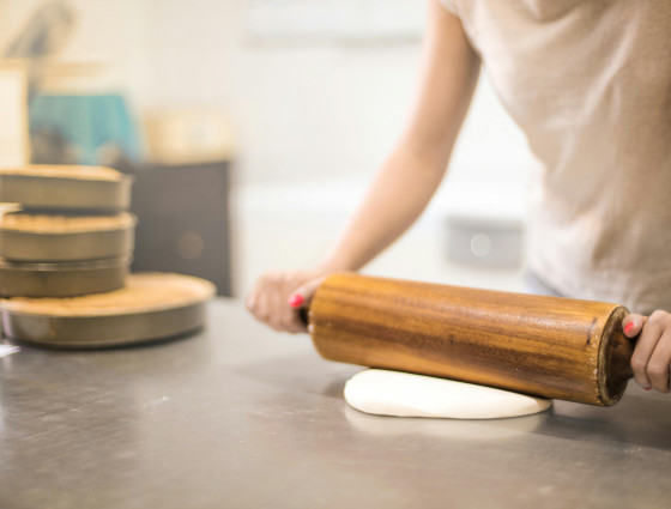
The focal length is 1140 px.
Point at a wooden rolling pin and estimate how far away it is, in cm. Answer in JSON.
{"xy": [476, 335], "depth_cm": 118.9}
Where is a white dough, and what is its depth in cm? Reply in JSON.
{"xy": [434, 398], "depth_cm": 119.1}
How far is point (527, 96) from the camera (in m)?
1.40
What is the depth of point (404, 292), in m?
1.25
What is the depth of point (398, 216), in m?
1.50
